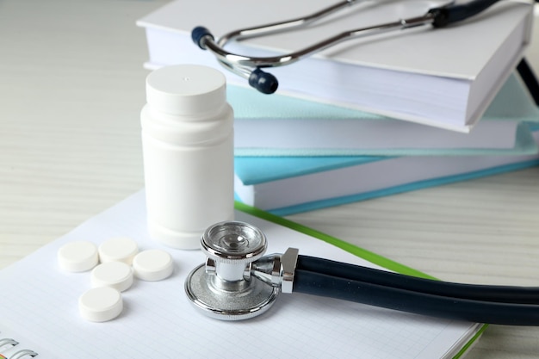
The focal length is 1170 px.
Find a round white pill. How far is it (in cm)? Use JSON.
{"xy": [101, 304], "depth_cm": 53.8}
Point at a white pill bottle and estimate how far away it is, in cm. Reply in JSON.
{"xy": [187, 154], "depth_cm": 56.7}
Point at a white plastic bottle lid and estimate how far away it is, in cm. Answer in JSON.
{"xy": [186, 89], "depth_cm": 56.0}
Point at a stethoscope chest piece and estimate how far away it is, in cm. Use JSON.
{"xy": [230, 274], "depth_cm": 54.4}
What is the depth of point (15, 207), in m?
0.648
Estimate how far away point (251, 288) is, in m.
0.551
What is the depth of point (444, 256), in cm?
61.6
